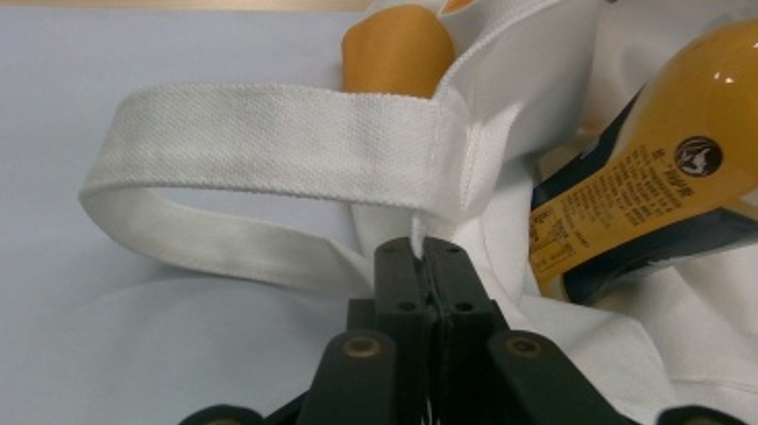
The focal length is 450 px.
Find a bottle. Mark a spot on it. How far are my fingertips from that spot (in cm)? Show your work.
Where the fingertips would meet: at (412, 277), depth ≈ 11.4 cm
Bottle: at (688, 186), depth ≈ 11.9 cm
Ahead = object depth − fingertip depth = 11.9 − 11.4 = 0.5 cm
Right of the fingertips ≈ 7.5 cm
Down from the fingertips ≈ -2.4 cm
Total distance = √(ahead² + right² + down²) = √(0.5² + 7.5² + (-2.4)²) = 7.9 cm
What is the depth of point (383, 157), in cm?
8.2
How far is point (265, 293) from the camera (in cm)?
17.6
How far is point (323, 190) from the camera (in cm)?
8.1
